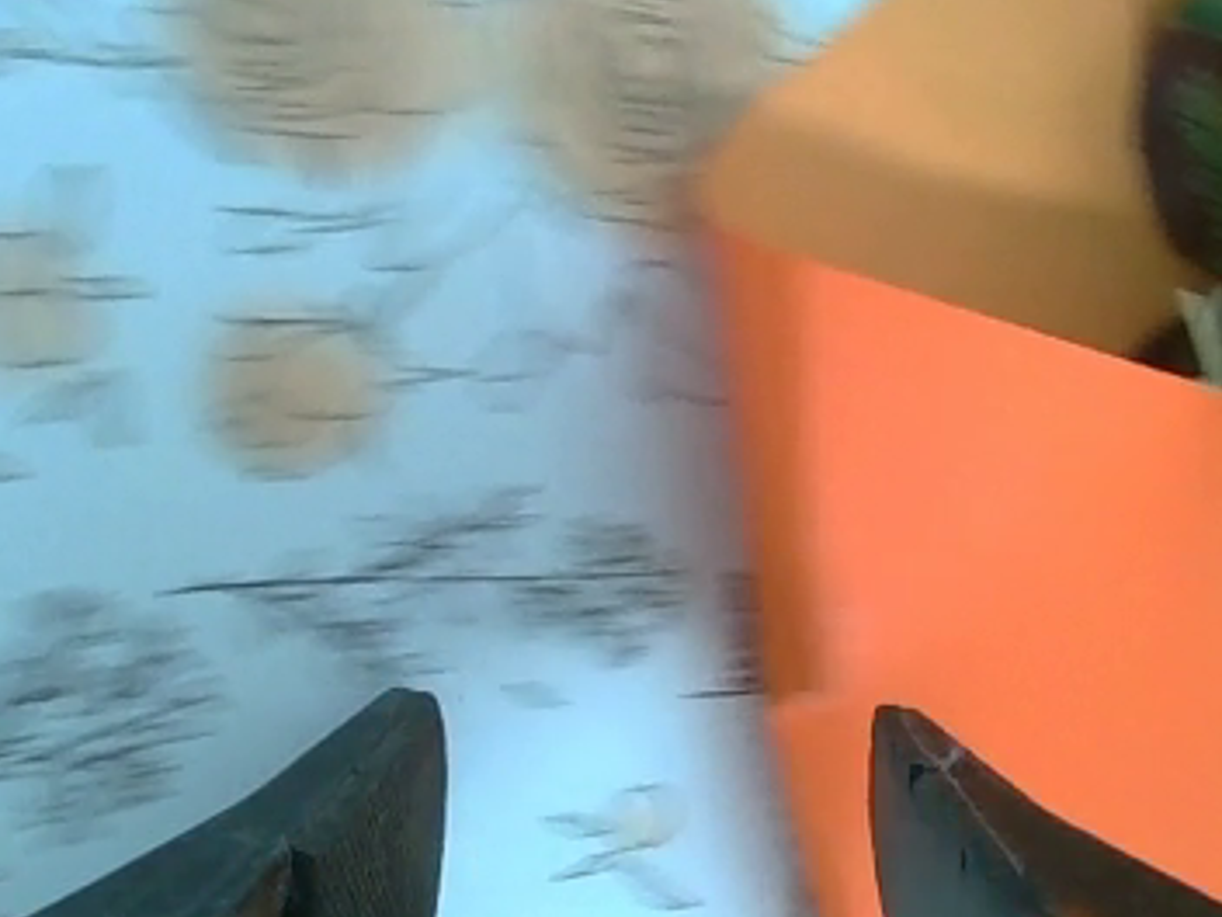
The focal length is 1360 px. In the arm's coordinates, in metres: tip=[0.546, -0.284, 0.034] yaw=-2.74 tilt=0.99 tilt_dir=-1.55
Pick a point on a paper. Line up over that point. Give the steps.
Paper: at (1209, 623)
Going straight down, the gripper lands at: (589, 714)
Offset right in the image ≈ 0.072 m
Offset up in the image ≈ 0.010 m
Image right, in the arm's axes = (cos(yaw), sin(yaw)) = (cos(-2.74), sin(-2.74)) = (-0.920, -0.391)
Image up, in the arm's axes = (-sin(yaw), cos(yaw)) = (0.391, -0.920)
Move = offset right · image right + offset up · image up = 0.072 · (-0.920, -0.391) + 0.010 · (0.391, -0.920) = (-0.062, -0.037) m
Target = tip + move = (0.546, -0.284) + (-0.062, -0.037) = (0.484, -0.321) m
Distance to move = √((-0.062)² + (-0.037)²) = 0.072 m
Lined up before moving (within 0.02 m)? 0.072 ≥ 0.02, so no
